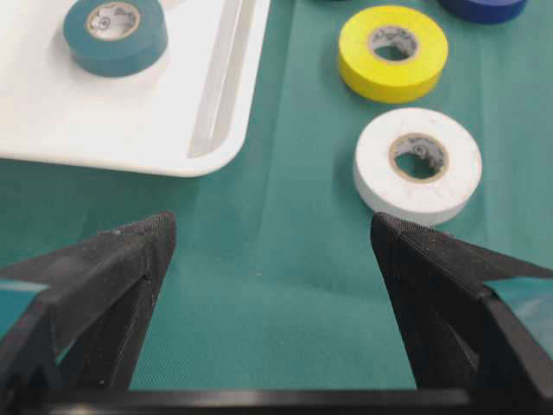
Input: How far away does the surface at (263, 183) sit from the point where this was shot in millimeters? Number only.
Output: 355
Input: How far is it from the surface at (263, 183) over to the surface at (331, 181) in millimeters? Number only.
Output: 44
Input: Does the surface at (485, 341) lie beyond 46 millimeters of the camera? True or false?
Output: True.
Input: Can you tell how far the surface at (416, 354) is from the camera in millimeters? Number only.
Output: 130
